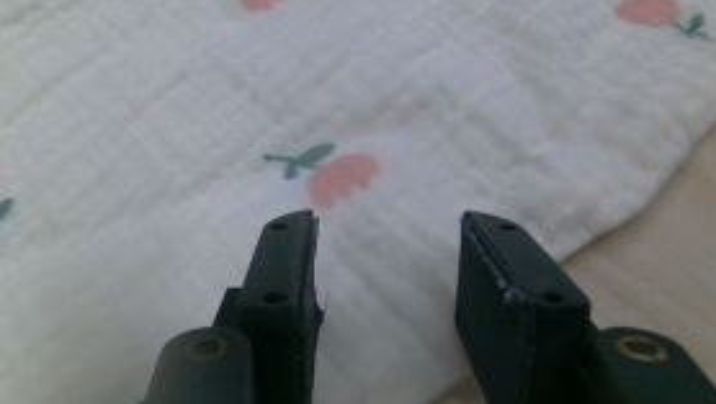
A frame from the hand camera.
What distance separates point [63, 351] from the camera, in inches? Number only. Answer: 5
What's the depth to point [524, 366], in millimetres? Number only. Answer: 70
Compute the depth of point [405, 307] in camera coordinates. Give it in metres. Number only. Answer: 0.12
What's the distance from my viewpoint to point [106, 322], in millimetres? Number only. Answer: 122
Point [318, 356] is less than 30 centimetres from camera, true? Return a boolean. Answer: true
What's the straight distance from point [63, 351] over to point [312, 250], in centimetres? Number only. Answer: 7
